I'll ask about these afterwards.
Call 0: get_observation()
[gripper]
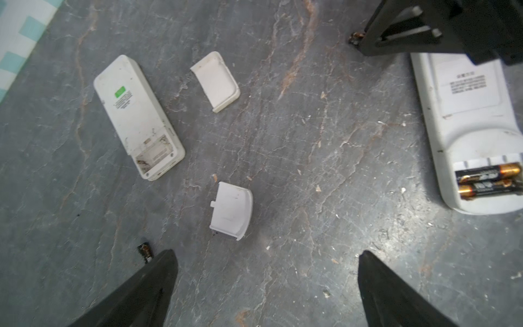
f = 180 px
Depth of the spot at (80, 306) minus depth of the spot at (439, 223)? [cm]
7 cm.
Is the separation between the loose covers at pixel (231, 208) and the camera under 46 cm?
yes
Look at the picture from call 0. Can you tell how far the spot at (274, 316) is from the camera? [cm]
19 cm.
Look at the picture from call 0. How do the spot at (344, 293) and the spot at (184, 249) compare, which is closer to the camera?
It's the spot at (344, 293).
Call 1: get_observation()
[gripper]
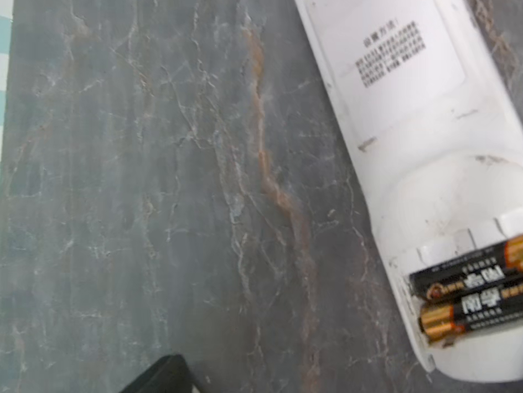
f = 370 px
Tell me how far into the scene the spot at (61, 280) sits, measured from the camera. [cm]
Close to 32 cm.
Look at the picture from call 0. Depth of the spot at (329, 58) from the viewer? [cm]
19 cm or so.
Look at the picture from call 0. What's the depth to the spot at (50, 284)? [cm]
24 cm, roughly.
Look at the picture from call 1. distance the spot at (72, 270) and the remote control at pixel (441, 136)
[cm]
My estimate is 27 cm.
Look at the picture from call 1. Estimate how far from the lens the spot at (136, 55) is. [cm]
It's roughly 25 cm from the lens.
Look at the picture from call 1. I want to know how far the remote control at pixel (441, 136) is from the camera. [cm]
I'd estimate 10 cm.
